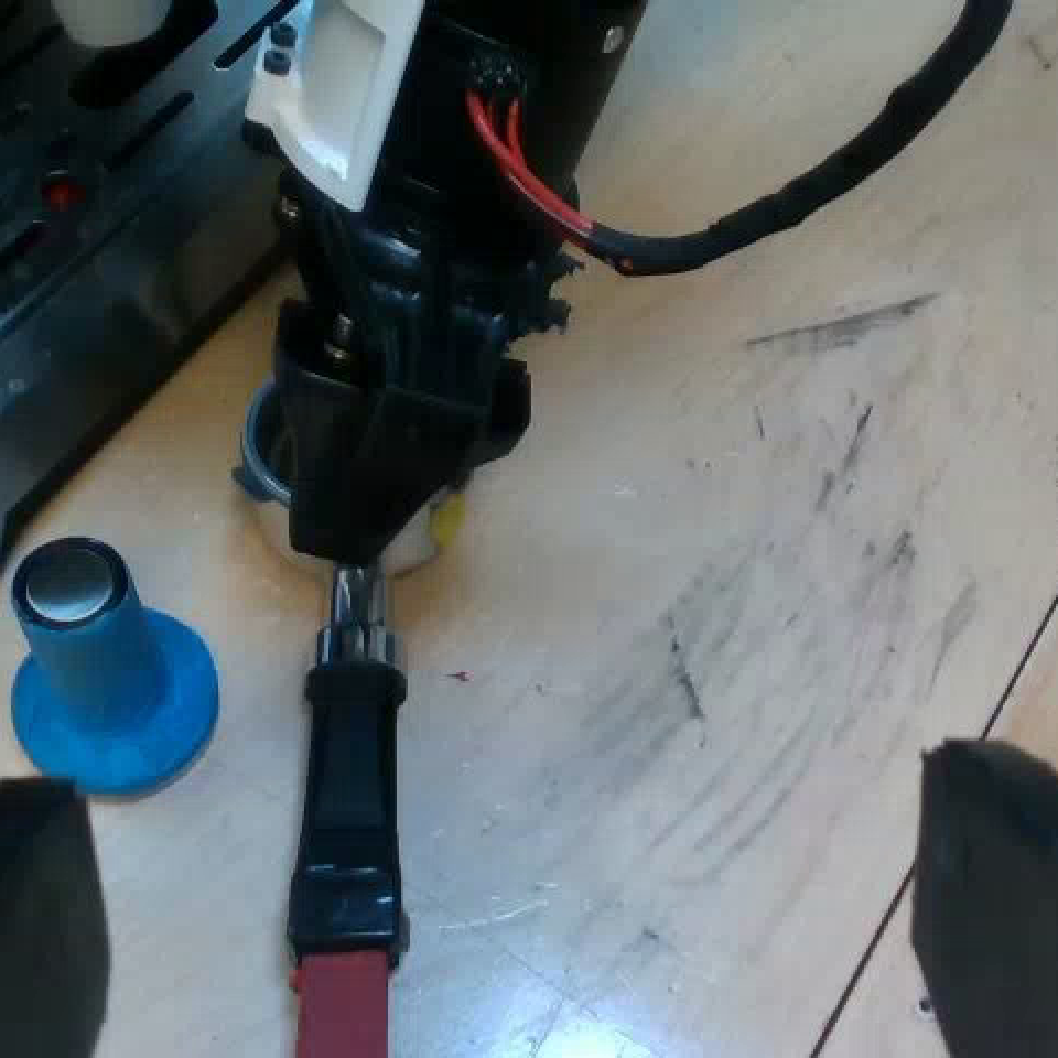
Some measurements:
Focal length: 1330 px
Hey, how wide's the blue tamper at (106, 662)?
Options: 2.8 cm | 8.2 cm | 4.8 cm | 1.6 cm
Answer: 4.8 cm
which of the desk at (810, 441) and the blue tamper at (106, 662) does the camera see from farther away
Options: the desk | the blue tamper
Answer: the desk
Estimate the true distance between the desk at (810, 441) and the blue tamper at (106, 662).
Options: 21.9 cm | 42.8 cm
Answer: 21.9 cm
